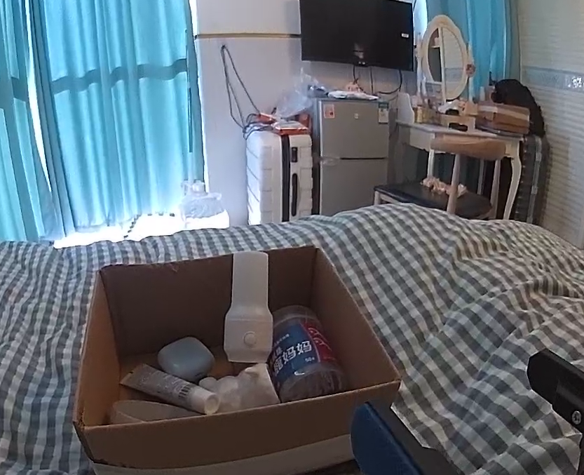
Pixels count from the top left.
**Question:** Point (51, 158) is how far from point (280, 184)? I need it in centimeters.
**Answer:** Around 128.8 cm.

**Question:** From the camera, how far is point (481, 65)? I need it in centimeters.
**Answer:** Depth: 261.2 cm.

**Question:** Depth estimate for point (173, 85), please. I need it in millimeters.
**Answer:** Depth: 2314 mm.

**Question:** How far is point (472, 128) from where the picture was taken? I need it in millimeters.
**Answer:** Point (472, 128) sits about 2422 mm away.

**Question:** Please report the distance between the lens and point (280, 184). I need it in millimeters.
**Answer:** 2126 mm from the camera.

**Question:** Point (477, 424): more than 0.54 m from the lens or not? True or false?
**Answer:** False

